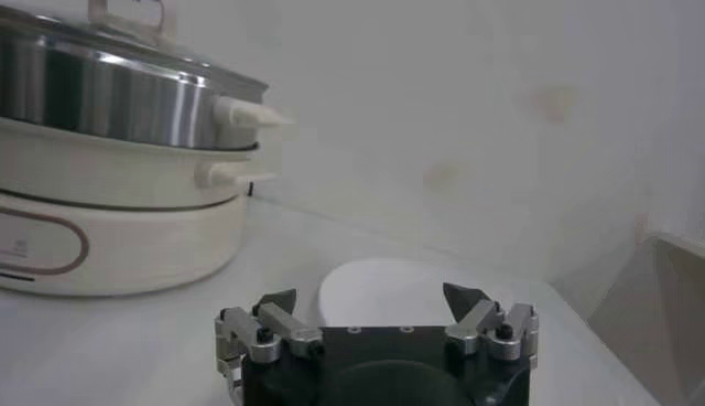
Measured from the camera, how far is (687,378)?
0.694 metres

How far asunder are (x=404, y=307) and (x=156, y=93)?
0.341 meters

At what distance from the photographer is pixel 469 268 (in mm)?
663

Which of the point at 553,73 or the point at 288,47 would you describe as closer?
the point at 553,73

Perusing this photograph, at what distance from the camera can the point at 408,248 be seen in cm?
67.4

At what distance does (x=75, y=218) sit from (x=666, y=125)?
85.6cm

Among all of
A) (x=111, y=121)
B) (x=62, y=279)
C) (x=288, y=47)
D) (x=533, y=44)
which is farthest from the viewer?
(x=288, y=47)

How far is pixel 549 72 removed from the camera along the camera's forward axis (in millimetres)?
635

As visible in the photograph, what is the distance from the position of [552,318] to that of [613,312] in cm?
26.3

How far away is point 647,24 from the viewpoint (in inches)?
23.75

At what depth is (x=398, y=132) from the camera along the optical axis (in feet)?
2.263

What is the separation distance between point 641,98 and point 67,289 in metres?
0.851

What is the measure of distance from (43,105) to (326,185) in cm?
49.5

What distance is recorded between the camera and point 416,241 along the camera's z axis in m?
0.718

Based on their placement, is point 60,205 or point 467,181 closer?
point 60,205

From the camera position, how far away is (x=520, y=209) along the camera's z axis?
0.686 m

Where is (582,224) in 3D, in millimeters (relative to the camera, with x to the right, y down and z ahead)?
(427, 27, 677)

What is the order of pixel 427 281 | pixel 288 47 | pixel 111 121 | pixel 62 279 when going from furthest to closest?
pixel 288 47 → pixel 427 281 → pixel 62 279 → pixel 111 121

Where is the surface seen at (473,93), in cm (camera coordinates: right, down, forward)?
(21.5, -21.1, 65.8)

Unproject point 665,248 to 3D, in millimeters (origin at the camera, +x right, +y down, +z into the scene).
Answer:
(574, 72, 663)

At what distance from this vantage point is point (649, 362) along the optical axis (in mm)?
708

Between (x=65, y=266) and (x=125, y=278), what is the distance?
4.5cm

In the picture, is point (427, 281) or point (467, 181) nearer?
point (427, 281)
